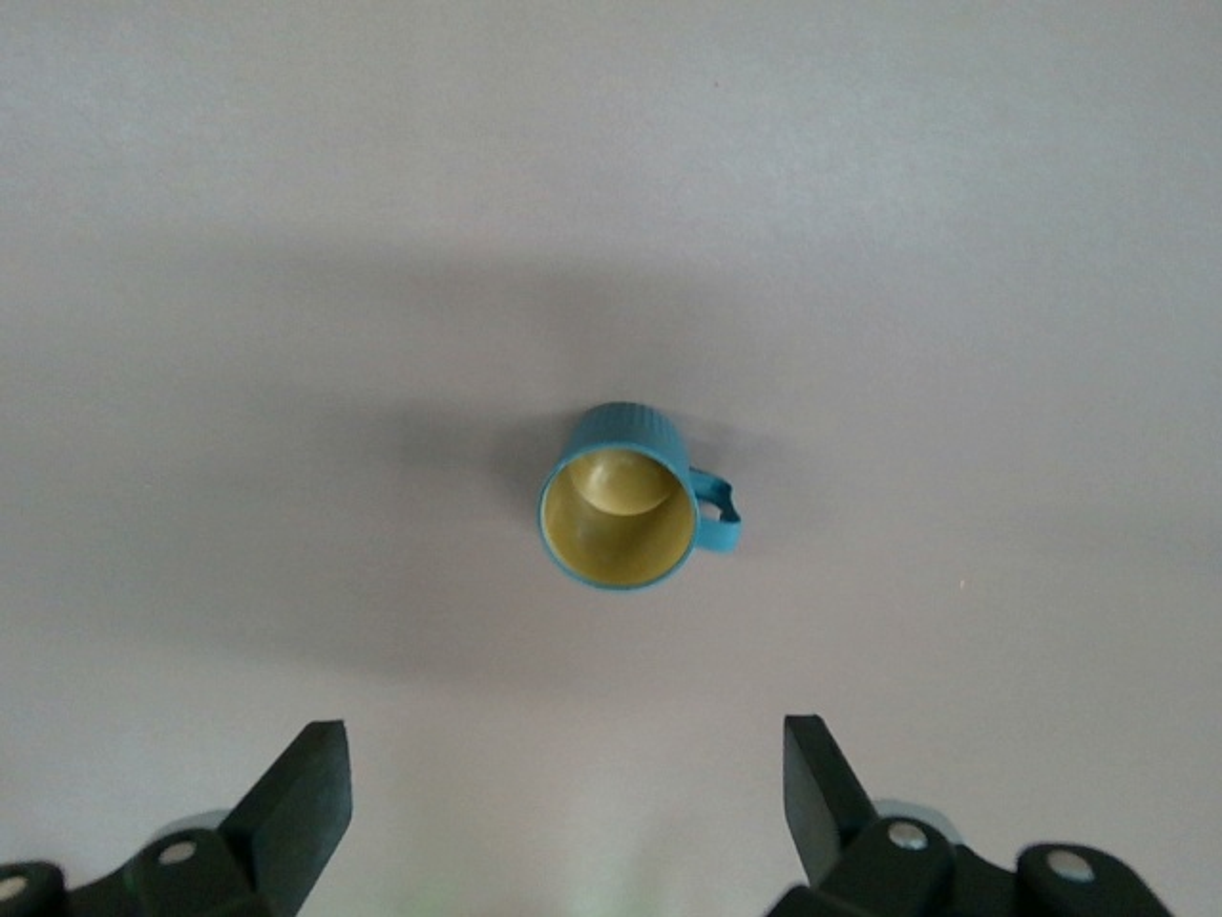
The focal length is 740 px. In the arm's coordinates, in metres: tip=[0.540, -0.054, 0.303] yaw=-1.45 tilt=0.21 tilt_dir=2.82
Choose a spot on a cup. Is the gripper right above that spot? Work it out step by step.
Cup: pixel (621, 520)
Going straight down, the gripper lands at: (629, 441)
Error right in the picture ≈ -0.009 m
Error up in the picture ≈ -0.066 m
Picture right, in the arm's axes = (cos(yaw), sin(yaw)) = (cos(-1.45), sin(-1.45)) = (0.121, -0.993)
Picture up, in the arm's axes = (-sin(yaw), cos(yaw)) = (0.993, 0.121)
Move = error right * picture right + error up * picture up = -0.009 * (0.121, -0.993) + (-0.066) * (0.993, 0.121) = (-0.067, 0.001) m
Goal = tip + move = (0.540, -0.054) + (-0.067, 0.001) = (0.473, -0.053) m
Distance to move = sqrt((-0.067)^2 + 0.001^2) = 0.067 m
Lined up (within 0.02 m)? 0.067 >= 0.02, so no
